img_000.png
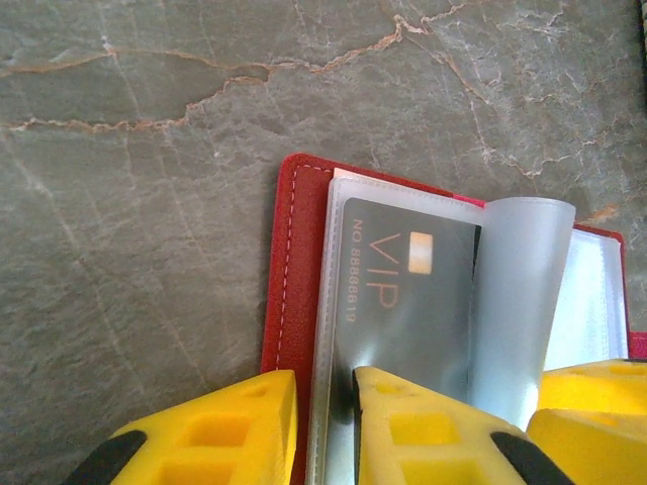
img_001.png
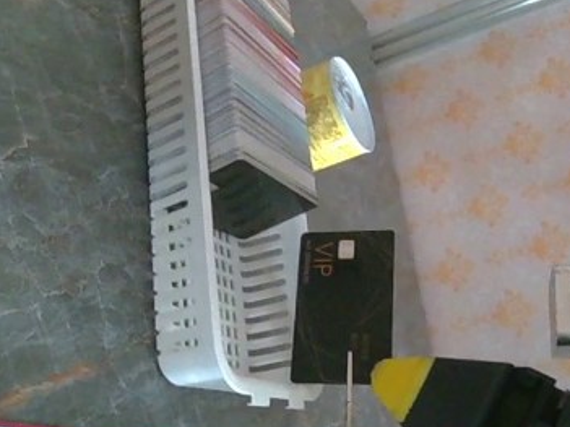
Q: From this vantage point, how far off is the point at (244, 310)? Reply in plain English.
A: Around 37.4 cm.
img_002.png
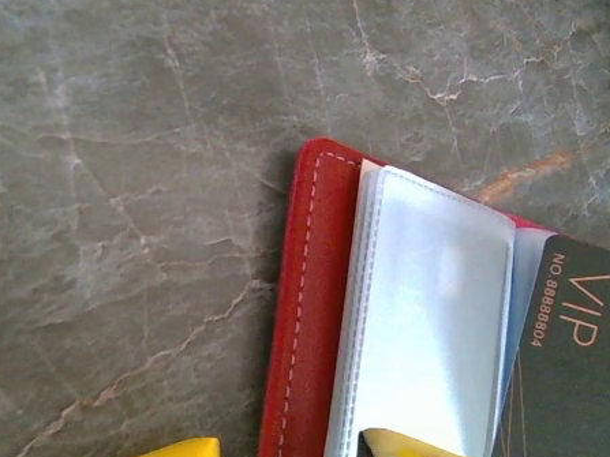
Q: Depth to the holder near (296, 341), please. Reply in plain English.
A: Close to 10.0 cm.
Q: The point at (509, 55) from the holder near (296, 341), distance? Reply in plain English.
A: 11.6 cm or so.
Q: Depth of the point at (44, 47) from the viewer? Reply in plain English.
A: 8.5 cm, roughly.
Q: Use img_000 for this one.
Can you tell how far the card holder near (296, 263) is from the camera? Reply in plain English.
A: The depth is 9.5 cm.
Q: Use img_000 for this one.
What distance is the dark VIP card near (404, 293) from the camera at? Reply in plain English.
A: I'd say 10.4 cm.
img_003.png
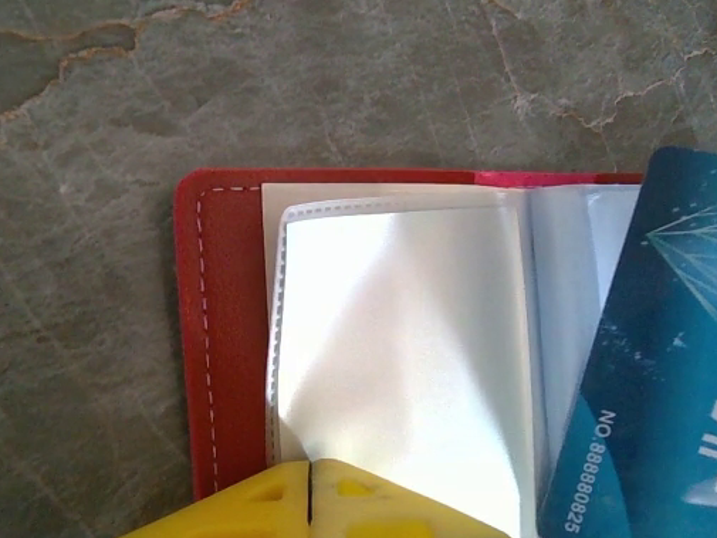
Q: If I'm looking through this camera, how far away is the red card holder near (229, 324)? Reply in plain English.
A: It's roughly 8.8 cm from the lens.
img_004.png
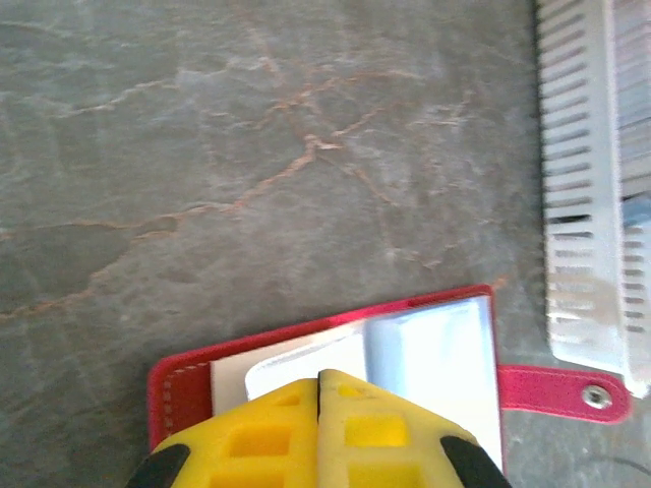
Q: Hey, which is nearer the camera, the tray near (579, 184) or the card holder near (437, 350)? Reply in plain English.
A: It's the card holder.
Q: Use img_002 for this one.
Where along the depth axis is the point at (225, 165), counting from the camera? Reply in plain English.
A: Close to 10.2 cm.
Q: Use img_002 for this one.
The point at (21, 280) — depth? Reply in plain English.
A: Roughly 7.8 cm from the viewpoint.
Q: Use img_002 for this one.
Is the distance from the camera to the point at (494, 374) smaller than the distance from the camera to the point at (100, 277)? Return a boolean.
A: False
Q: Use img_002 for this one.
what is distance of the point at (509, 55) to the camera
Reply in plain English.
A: Somewhere near 16.5 cm.
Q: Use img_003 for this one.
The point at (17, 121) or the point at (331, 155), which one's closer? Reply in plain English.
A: That would be the point at (17, 121).
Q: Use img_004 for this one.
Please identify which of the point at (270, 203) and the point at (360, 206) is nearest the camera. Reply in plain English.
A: Closer: the point at (270, 203)
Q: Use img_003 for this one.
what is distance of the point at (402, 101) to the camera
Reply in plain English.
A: Looks like 11.3 cm.
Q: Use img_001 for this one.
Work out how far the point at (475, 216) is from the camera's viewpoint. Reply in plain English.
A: Roughly 80.5 cm.
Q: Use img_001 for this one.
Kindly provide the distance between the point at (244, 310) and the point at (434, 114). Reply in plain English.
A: Best guess: 58.6 cm.
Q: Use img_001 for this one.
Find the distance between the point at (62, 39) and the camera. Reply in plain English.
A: Maybe 31.2 cm.
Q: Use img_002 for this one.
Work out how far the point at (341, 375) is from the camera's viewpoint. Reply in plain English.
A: Maybe 10.1 cm.
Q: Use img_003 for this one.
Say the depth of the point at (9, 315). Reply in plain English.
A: Somewhere near 7.5 cm.
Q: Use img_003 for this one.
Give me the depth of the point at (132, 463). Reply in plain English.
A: Somewhere near 8.2 cm.
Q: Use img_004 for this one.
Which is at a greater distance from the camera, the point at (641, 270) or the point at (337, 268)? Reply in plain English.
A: I think the point at (641, 270).
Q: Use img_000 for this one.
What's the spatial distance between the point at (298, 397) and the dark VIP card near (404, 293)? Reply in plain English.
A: Somewhere around 3.7 cm.
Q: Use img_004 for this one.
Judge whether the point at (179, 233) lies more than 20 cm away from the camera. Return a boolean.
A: False
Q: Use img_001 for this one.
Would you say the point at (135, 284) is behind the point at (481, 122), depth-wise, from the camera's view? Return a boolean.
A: False
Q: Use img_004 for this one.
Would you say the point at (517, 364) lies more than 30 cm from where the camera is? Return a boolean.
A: False
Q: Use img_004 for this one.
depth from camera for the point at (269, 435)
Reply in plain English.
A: It's 7.2 cm away.
